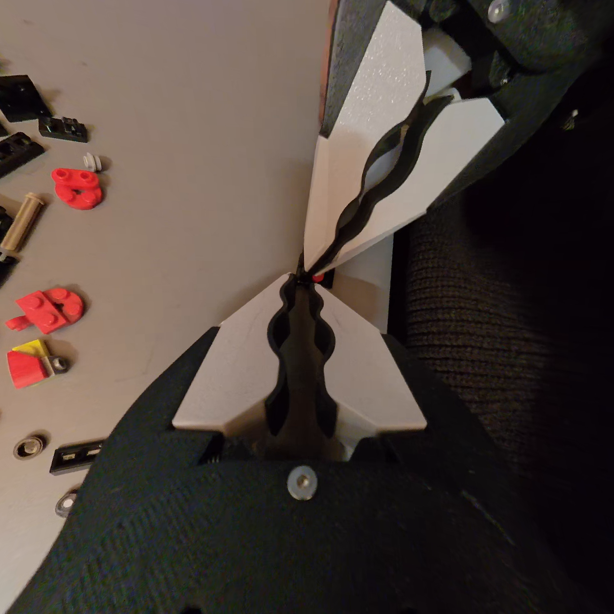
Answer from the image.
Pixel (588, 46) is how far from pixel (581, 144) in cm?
Pixel (581, 144) and pixel (588, 46) sit about 6.5cm from each other.
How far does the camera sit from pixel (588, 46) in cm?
The camera depth at pixel (588, 46) is 8.8cm.
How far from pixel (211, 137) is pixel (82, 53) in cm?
Pixel (82, 53) and pixel (211, 137) sit about 6.8cm from each other.
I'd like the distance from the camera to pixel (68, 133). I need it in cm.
As far as I can tell, pixel (68, 133) is 11.8cm from the camera.
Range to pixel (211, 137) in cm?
Relative to the camera, pixel (211, 137) sits at a depth of 15.2cm.
